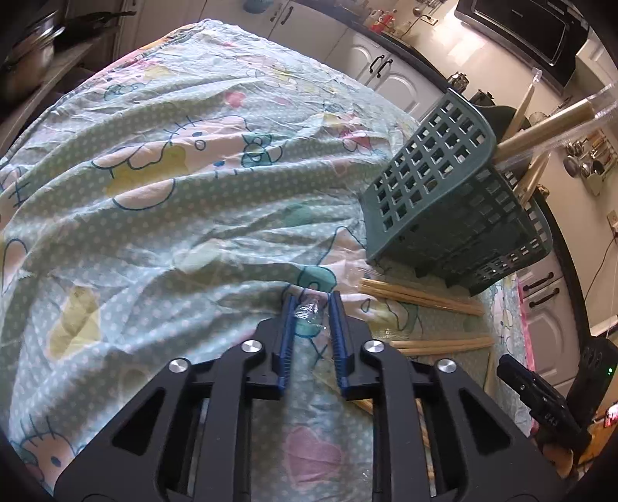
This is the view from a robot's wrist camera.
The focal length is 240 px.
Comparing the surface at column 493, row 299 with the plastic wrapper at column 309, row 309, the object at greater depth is the surface at column 493, row 299.
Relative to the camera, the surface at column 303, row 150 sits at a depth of 189 mm.
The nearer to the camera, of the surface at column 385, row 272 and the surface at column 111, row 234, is the surface at column 111, row 234.
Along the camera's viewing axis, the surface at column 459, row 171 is 106 mm out.
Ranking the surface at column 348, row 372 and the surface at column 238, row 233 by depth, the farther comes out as the surface at column 238, row 233.
